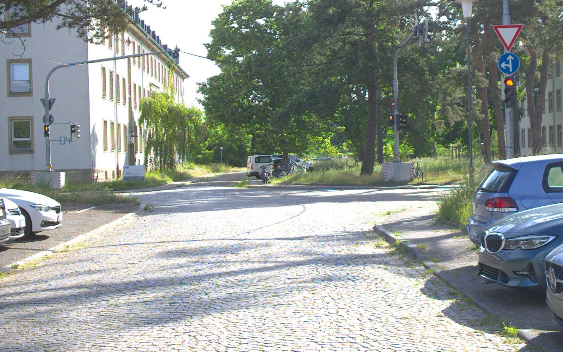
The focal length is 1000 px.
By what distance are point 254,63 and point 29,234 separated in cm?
4997

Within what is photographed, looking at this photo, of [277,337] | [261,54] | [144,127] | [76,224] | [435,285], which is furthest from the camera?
[144,127]

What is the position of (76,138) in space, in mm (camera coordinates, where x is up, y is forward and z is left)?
(2036, 60710, 12265)

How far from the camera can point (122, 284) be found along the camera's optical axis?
12.3 meters

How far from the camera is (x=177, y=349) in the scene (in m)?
7.89

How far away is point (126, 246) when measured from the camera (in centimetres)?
1793

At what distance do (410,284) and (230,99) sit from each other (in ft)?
189

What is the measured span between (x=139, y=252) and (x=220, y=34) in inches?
2262

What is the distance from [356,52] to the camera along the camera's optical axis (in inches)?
2197

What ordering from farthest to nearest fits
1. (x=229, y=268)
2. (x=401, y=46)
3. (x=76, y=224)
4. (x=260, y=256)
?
1. (x=401, y=46)
2. (x=76, y=224)
3. (x=260, y=256)
4. (x=229, y=268)

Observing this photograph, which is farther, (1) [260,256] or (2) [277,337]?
(1) [260,256]

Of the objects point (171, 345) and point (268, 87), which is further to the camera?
point (268, 87)

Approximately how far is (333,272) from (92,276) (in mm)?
3190

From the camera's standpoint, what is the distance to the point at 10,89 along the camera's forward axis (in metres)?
60.7

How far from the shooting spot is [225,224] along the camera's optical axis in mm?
22586

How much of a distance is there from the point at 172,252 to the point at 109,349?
819 centimetres

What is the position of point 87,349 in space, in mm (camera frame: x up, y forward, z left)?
(-1405, 8028, 1537)

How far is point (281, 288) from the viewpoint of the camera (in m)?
11.5

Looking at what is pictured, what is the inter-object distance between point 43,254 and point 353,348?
1028 cm

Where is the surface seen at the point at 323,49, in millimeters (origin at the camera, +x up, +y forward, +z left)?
(6626, 54368, -2362)

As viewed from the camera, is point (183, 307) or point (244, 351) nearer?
point (244, 351)

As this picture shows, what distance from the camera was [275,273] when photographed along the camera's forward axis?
1295 centimetres

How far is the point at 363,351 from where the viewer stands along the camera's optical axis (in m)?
7.81
